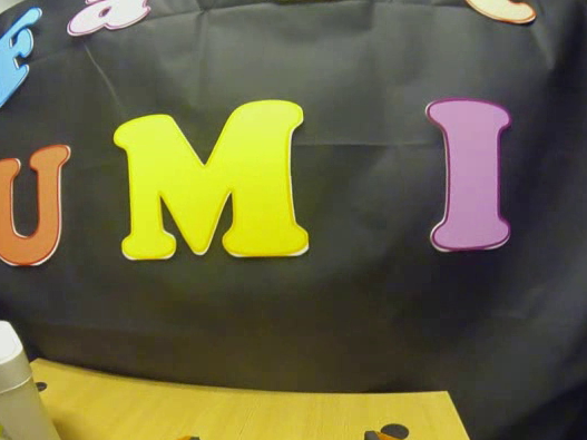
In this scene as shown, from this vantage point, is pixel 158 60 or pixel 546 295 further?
pixel 158 60

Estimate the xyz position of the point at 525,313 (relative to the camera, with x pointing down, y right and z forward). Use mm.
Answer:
(178, 449, 557)

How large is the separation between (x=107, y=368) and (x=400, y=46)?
39.69 inches

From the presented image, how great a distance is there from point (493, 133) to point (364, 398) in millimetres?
642

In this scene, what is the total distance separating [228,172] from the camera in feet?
1.983

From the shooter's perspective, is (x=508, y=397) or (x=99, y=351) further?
(x=99, y=351)

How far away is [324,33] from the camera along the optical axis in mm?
604

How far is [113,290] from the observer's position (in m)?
0.648

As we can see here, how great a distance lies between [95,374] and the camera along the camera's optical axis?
2.344 feet

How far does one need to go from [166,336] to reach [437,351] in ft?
1.786

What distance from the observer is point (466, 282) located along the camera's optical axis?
57.4 cm

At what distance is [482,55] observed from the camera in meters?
0.561

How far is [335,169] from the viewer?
58.7 centimetres

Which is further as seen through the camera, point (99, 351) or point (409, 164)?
point (99, 351)

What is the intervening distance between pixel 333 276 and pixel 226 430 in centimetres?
38.0

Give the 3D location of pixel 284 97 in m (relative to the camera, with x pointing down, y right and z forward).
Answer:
(-0.249, -0.014, 0.600)

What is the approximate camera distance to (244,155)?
0.600m

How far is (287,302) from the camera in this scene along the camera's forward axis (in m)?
0.614

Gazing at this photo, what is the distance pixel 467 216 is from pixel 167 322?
0.603 metres

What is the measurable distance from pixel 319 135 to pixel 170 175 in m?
0.271

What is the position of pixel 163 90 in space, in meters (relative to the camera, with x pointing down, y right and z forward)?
(-0.301, -0.248, 0.632)
